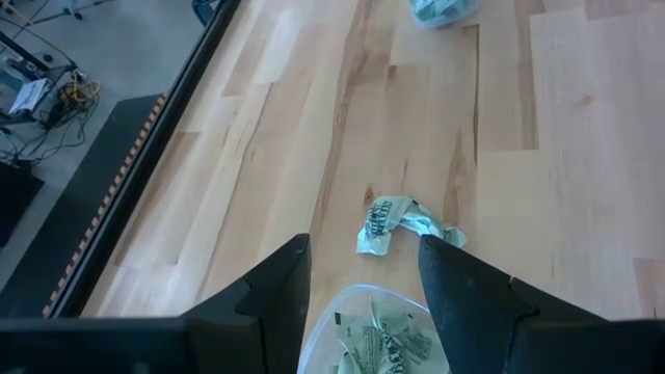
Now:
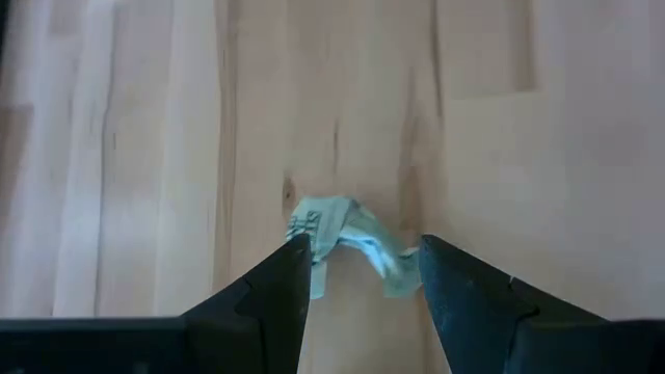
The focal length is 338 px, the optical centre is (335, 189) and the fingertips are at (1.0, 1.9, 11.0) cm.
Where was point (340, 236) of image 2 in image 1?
[403, 217]
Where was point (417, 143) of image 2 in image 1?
[459, 174]
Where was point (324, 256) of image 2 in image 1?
[391, 229]
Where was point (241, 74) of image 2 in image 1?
[348, 126]
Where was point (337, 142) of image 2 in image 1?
[406, 168]
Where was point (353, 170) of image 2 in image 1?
[415, 185]
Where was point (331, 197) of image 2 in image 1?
[400, 196]
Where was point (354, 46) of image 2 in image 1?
[424, 117]
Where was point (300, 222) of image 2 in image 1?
[378, 206]
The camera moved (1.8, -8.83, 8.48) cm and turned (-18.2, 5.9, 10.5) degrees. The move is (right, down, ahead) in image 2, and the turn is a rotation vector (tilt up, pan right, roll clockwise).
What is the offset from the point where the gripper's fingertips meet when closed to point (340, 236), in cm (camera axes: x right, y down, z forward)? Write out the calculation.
Same point in image 1: (403, 217)
Lens distortion: small
With the camera's turn undone = (403, 217) rotated by (18.2, -5.9, -10.5) degrees = (363, 99)
Shift in y = 99 − 236 = -137 px
Pixels from centre = 99 − 189 = -90 px
Depth = (focal length × move down − pixels from centre × move ahead) / shift = (338 × (-8.83) − (-90) × 8.48) / (-137) = (-2984.54 − (-763.2)) / (-137) = -2221.34 / (-137) = 16.2 cm
Right of the camera = (x − centre x) × depth / focal length = (340 − 335) × 16.2 / 338 = 0.2 cm
Down from the camera = (y − centre y) × depth / focal length = (236 − 189) × 16.2 / 338 = 2.3 cm
From the fingertips = (right, down, depth) − fingertips = (0.2, 2.3, 16.2) − (1.0, 1.9, 11.0) = (-0.8, 0.4, 5.2) cm
Between the fingers? no
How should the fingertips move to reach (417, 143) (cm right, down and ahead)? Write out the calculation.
Same point in image 1: (459, 174)
Lens distortion: small
With the camera's turn undone = (459, 174) rotated by (18.2, -5.9, -10.5) degrees = (414, 43)
Shift in y = 43 − 143 = -100 px
Pixels from centre = 43 − 189 = -146 px
Depth = (focal length × move down − pixels from centre × move ahead) / shift = (338 × (-8.83) − (-146) × 8.48) / (-100) = (-2984.54 − (-1238.08)) / (-100) = -1746.46 / (-100) = 17.5 cm
Right of the camera = (x − centre x) × depth / focal length = (417 − 335) × 17.5 / 338 = 4.2 cm
Down from the camera = (y − centre y) × depth / focal length = (143 − 189) × 17.5 / 338 = -2.4 cm
From the fingertips = (right, down, depth) − fingertips = (4.2, -2.4, 17.5) − (1.0, 1.9, 11.0) = (3.2, -4.3, 6.5) cm
Between the fingers? no
